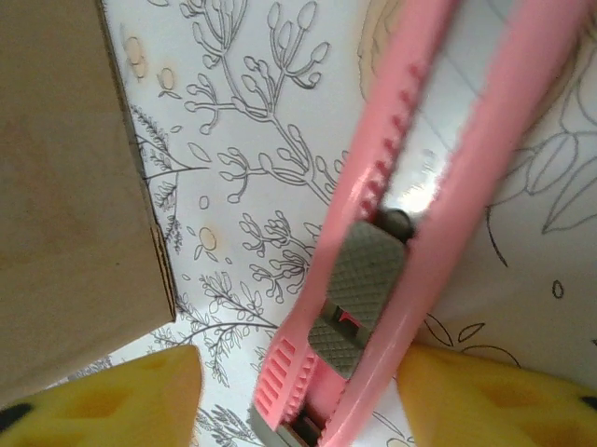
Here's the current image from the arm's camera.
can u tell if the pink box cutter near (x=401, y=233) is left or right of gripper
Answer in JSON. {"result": "right"}
